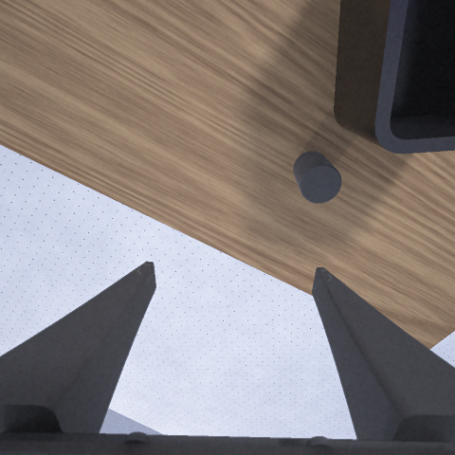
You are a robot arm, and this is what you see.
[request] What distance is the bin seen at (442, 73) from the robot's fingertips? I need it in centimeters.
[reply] About 20.2 cm.
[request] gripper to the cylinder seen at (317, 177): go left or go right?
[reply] Right.
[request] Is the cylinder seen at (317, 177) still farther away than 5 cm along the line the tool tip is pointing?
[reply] Yes.
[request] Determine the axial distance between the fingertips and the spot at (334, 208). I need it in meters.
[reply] About 0.125 m.
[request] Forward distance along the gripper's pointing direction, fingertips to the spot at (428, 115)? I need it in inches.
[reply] About 4.5 in.
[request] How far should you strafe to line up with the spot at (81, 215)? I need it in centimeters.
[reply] Left by 14.7 cm.
